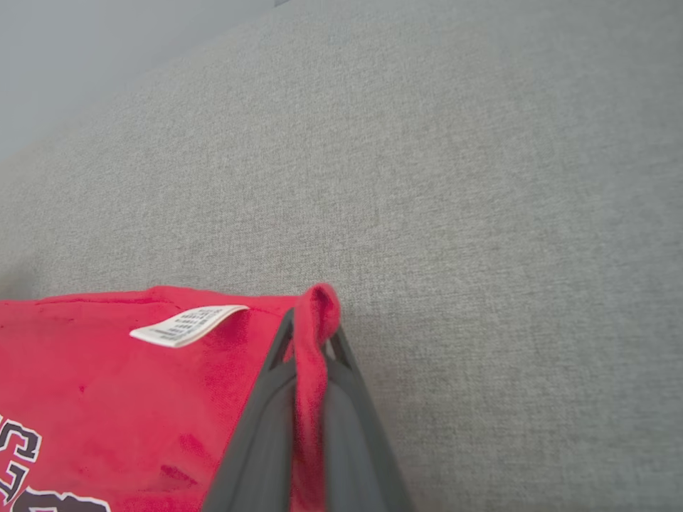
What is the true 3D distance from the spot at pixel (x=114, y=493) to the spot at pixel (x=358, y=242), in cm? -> Around 16.3 cm
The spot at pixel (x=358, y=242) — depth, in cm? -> Around 16.1 cm
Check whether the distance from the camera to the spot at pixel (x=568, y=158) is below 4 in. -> No
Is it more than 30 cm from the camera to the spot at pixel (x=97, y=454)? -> No
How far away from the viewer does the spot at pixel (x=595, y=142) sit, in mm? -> Around 147 mm
